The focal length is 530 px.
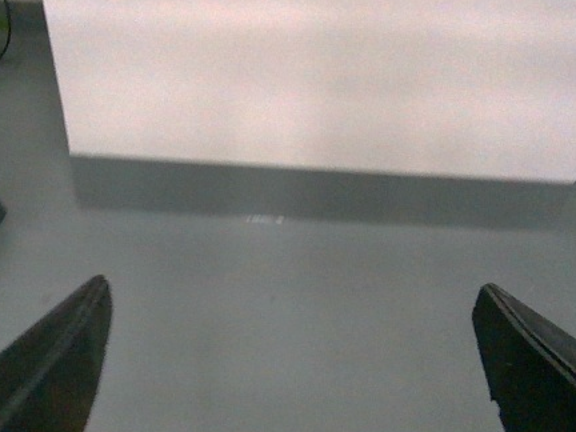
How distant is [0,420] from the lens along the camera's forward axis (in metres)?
0.062

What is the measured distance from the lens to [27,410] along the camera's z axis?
66 millimetres

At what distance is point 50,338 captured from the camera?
7.6 centimetres

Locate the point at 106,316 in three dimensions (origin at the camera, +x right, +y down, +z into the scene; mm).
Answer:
(-33, 18, 96)

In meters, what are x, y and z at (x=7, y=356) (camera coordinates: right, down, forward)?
(-0.039, 0.020, 0.072)

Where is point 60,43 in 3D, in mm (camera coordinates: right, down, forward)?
(-333, -254, 744)

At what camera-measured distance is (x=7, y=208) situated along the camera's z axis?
94.1cm

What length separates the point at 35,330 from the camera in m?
0.078

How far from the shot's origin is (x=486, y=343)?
10.0 cm

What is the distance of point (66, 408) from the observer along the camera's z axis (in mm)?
79

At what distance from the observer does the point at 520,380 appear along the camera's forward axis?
8.9 centimetres

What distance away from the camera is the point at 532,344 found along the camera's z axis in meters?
0.086
